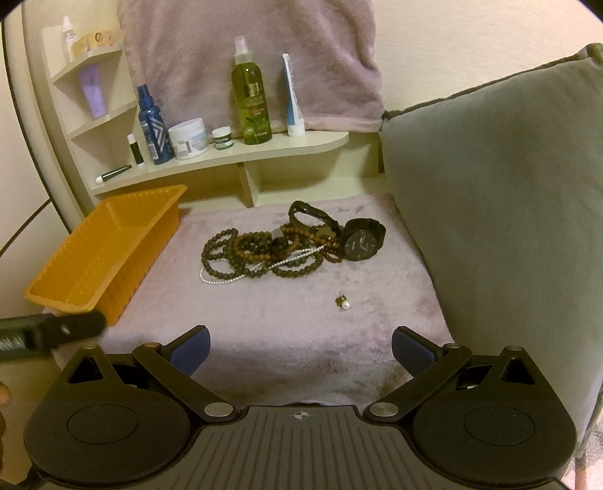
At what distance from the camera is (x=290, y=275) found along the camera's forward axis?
0.325 meters

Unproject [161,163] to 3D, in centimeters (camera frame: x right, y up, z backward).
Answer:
(-24.7, 17.5, -44.3)

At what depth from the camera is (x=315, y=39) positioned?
1.085ft

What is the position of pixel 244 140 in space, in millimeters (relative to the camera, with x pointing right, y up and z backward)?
(-88, 195, -426)

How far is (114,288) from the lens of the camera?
0.932ft

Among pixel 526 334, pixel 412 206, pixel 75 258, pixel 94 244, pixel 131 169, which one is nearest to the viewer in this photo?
pixel 526 334

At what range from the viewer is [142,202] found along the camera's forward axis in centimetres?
42.9

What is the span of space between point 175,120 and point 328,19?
1.026 feet

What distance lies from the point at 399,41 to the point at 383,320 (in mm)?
449

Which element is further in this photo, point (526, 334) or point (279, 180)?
point (279, 180)

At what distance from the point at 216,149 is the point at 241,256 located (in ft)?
0.699

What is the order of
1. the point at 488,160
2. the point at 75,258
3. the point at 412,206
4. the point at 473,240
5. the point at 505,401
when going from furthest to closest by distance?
the point at 75,258, the point at 412,206, the point at 473,240, the point at 488,160, the point at 505,401

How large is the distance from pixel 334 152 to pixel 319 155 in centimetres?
2.8

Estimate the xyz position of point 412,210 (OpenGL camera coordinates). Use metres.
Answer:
(0.144, 0.063, -0.332)

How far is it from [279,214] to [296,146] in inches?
4.25

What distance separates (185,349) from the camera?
0.097 metres

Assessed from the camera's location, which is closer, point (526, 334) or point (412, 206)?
point (526, 334)

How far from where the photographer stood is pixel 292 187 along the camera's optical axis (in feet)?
1.644

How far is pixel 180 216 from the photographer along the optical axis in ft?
1.585

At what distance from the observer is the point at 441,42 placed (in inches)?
13.29

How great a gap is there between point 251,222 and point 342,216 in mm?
138

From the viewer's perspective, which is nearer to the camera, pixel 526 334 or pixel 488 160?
pixel 526 334

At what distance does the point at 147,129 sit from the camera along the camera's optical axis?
1.300 feet
